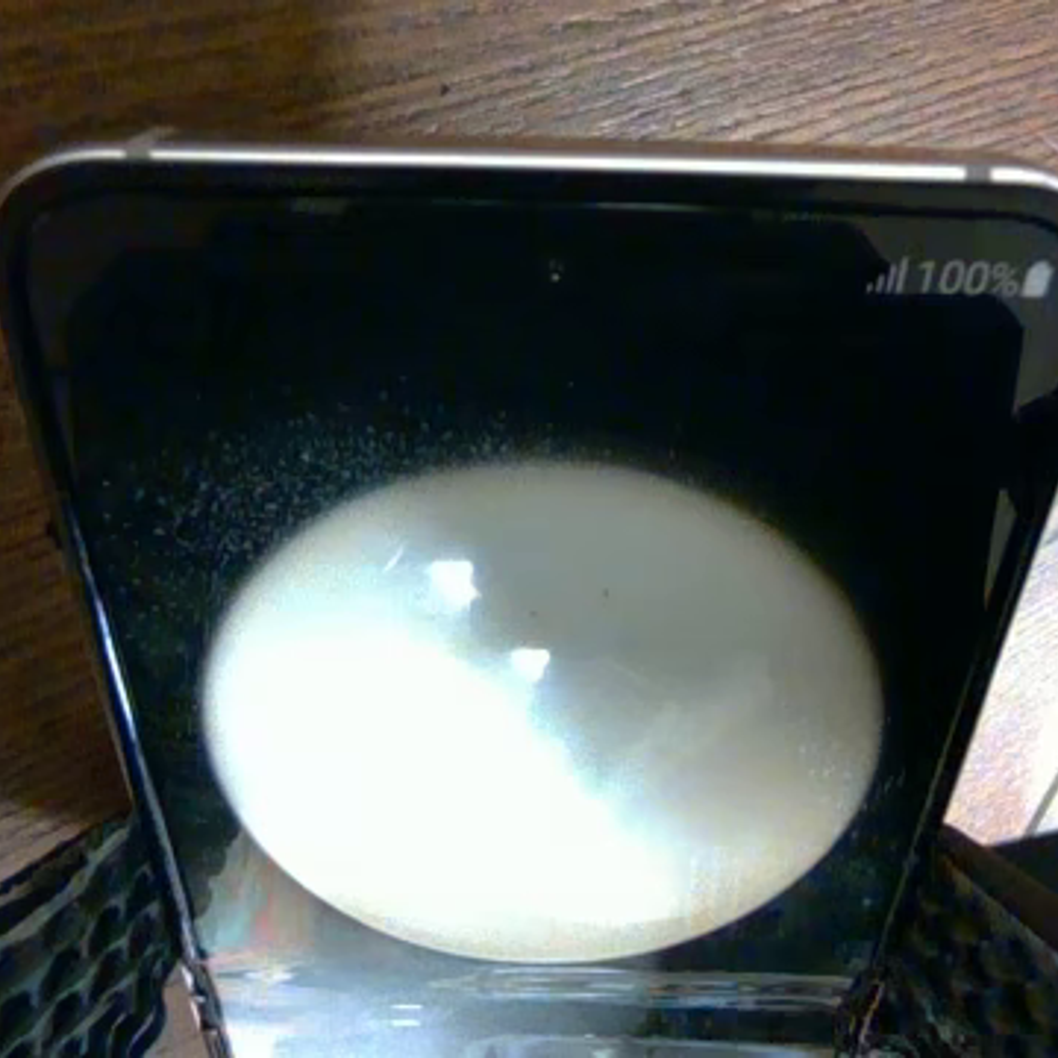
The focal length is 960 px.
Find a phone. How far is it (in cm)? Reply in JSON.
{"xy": [553, 439], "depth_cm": 6.6}
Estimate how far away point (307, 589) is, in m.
0.072
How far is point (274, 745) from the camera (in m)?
0.079
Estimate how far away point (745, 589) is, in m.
0.073
